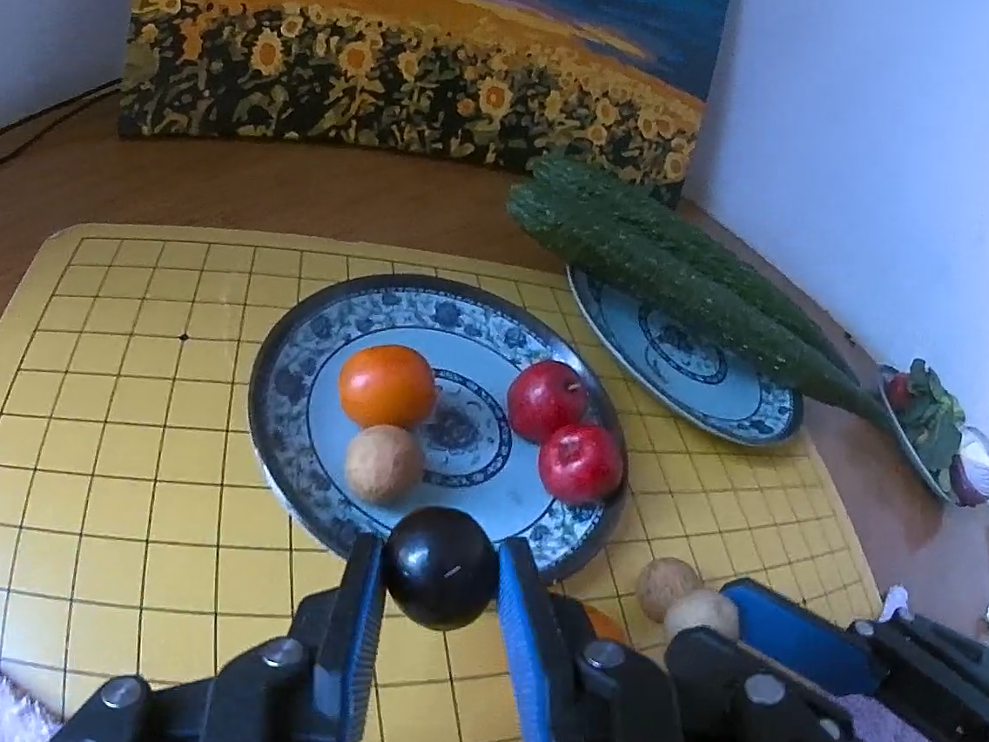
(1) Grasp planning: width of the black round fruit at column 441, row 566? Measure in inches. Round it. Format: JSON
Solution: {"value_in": 1}
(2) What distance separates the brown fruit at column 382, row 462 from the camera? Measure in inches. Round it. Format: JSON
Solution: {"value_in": 6}
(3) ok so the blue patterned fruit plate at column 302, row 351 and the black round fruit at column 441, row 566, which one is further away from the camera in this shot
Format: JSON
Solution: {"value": "blue patterned fruit plate"}
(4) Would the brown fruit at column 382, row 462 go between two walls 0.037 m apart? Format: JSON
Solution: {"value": true}
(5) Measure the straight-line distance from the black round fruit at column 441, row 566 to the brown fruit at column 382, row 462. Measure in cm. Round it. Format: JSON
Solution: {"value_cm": 6}
